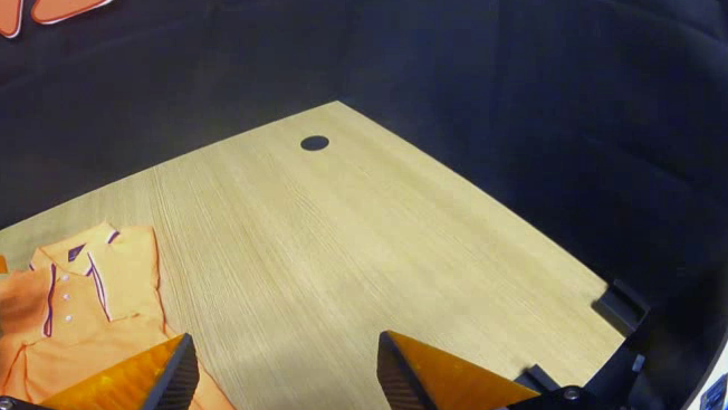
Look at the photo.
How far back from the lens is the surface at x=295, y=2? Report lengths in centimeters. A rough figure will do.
54 centimeters or so.

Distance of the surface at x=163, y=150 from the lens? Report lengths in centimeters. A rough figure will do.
It's roughly 61 centimeters from the lens.

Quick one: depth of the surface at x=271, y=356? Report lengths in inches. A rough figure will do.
Estimated at 12 inches.

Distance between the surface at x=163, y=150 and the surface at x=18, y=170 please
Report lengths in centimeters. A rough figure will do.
That's roughly 31 centimeters.

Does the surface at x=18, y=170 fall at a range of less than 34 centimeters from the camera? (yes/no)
No

